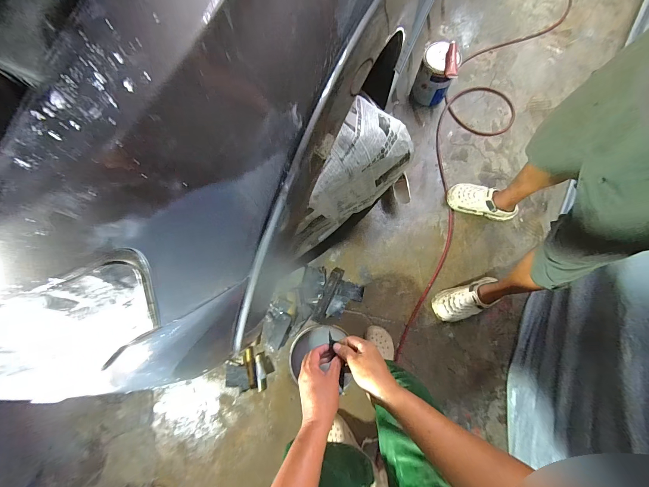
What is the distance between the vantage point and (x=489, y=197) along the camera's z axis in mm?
1240

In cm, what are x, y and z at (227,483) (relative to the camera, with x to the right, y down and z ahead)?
(-40.5, 100.3, 119.2)

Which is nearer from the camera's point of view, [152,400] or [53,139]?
[53,139]

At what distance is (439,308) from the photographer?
1192 mm

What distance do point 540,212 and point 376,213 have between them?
800 millimetres

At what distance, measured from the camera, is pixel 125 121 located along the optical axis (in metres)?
0.251

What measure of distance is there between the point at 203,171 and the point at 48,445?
1788mm

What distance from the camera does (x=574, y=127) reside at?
747mm

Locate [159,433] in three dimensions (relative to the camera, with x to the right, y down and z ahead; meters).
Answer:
(-0.705, 0.813, 1.220)

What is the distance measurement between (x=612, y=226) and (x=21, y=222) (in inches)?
40.34

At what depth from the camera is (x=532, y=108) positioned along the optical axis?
58.22 inches

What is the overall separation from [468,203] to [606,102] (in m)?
0.658

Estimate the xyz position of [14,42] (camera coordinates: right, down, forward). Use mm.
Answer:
(-314, -204, 289)

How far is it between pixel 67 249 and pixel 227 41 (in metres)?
0.253

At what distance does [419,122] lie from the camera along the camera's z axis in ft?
4.780

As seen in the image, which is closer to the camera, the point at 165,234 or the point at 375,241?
the point at 165,234

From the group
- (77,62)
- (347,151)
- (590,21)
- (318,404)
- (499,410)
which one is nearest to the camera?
(77,62)

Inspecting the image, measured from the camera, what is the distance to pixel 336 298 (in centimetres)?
126.4

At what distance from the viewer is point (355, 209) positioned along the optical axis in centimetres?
103.0

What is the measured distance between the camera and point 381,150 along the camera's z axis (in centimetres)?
71.7

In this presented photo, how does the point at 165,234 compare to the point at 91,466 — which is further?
the point at 91,466

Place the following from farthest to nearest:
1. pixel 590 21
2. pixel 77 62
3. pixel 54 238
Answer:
1. pixel 590 21
2. pixel 54 238
3. pixel 77 62

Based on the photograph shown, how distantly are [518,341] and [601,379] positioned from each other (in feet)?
1.213
